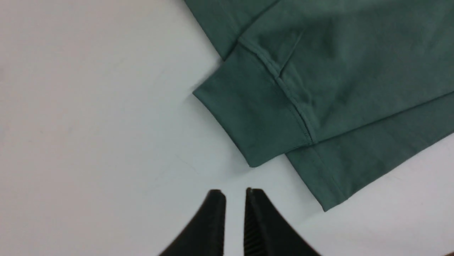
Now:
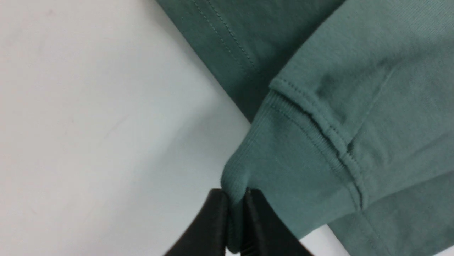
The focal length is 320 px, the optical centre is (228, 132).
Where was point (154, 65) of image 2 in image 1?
[149, 13]
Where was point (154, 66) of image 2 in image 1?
[149, 13]
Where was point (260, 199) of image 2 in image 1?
on the gripper
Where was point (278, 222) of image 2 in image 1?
on the gripper
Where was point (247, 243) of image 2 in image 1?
on the gripper
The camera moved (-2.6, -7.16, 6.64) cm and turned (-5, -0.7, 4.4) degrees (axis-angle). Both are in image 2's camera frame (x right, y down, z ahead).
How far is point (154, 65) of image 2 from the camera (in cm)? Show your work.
Match in image 1: (149, 13)
Lens distortion: small
Without the rotation = (149, 13) rotated by (5, 0.7, -4.4) degrees = (140, -13)
Shift in y = -13 - 65 = -78 px
Pixels from centre = -13 - 132 = -145 px
Depth = (focal length * move down - pixels from centre * move ahead) / shift = (320 * (-7.16) - (-145) * 6.64) / (-78) = (-2291.2 - (-962.8)) / (-78) = -1328.4 / (-78) = 17.0 cm
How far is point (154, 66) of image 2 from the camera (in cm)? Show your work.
Match in image 1: (149, 13)
Lens distortion: small
Without the rotation = (149, 13) rotated by (5, 0.7, -4.4) degrees = (140, -13)
Shift in y = -13 - 66 = -79 px
Pixels from centre = -13 - 132 = -145 px
Depth = (focal length * move down - pixels from centre * move ahead) / shift = (320 * (-7.16) - (-145) * 6.64) / (-79) = (-2291.2 - (-962.8)) / (-79) = -1328.4 / (-79) = 16.8 cm
